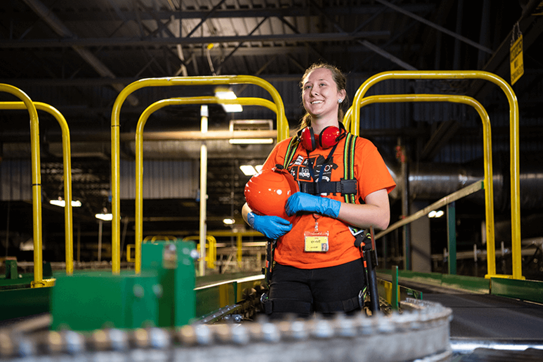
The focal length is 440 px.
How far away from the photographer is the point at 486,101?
11.0m

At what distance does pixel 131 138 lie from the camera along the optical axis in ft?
35.8

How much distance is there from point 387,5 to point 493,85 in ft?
7.51

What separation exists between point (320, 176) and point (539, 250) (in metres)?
11.2

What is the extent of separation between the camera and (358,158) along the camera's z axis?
172 centimetres

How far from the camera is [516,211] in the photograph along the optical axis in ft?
11.9

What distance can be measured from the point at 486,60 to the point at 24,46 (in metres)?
7.94

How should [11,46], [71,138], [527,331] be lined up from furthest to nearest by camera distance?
[71,138] → [11,46] → [527,331]

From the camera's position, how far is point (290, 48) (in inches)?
390

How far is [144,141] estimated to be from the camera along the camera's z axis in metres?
11.5

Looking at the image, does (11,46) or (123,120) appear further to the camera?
(123,120)

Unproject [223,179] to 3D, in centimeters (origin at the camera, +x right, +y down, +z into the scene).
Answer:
(-172, -7, 1570)

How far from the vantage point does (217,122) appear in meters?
12.7

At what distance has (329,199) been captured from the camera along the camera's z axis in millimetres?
1583

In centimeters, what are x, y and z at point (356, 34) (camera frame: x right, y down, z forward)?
(146, -253, 762)

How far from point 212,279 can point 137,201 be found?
5.78 ft

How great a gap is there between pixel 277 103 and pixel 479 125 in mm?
10221

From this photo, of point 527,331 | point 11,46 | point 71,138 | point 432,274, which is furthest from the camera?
point 71,138

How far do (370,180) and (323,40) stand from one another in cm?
664

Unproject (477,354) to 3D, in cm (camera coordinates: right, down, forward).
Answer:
(53, 45, 112)

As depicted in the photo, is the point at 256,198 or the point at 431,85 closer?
the point at 256,198

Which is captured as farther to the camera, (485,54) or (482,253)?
(482,253)

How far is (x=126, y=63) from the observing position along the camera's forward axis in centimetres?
1089
